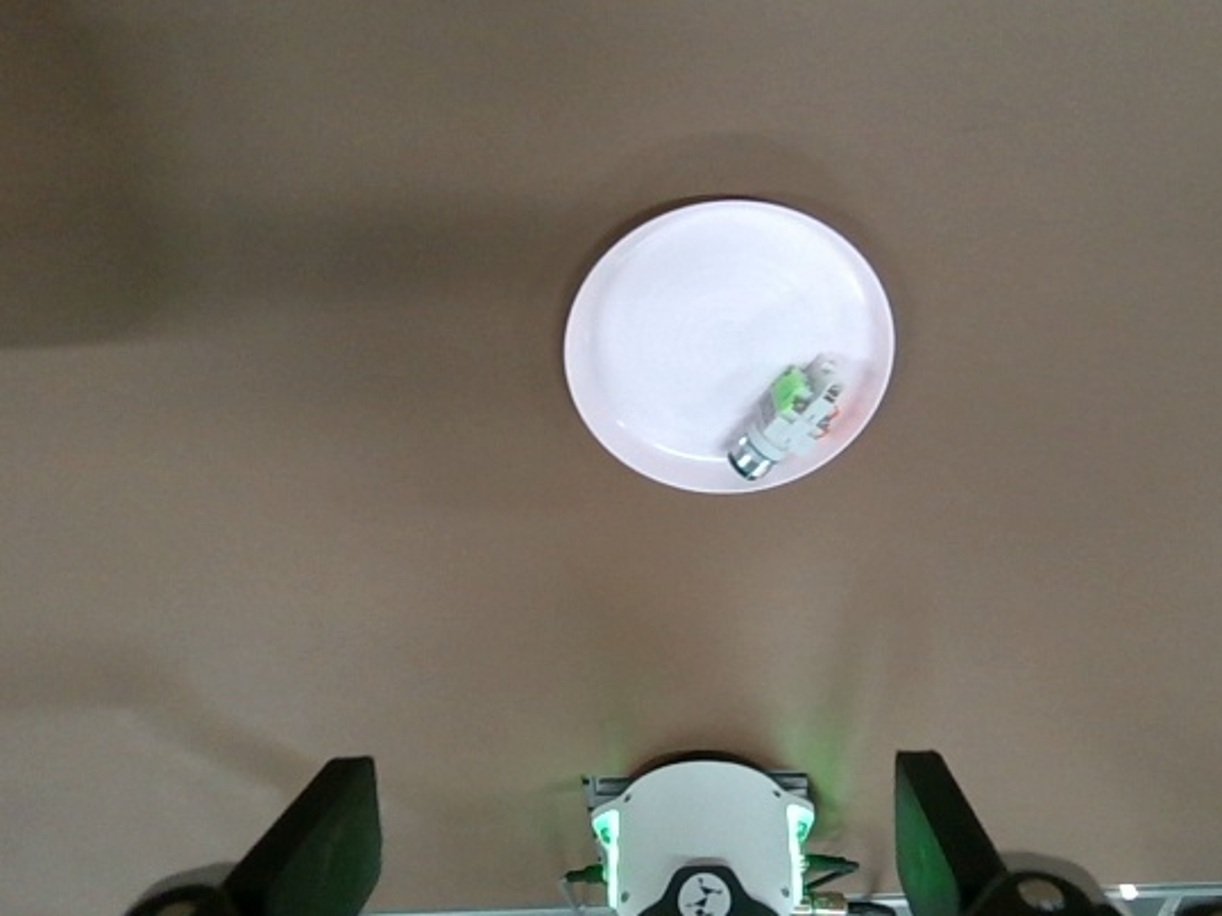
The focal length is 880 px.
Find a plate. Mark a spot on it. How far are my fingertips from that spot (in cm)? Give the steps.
Where the fingertips would meet: pixel (636, 769), depth ≈ 16.4 cm
Plate: pixel (722, 293), depth ≈ 48.7 cm
Ahead = object depth − fingertip depth = 48.7 − 16.4 = 32.3 cm
Right of the fingertips ≈ 2.6 cm
Down from the fingertips ≈ -14.7 cm
Straight-line distance = √(ahead² + right² + down²) = √(32.3² + 2.6² + (-14.7)²) = 35.6 cm
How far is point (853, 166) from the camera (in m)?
0.454
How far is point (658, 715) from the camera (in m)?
0.692
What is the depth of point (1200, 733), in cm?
72.1
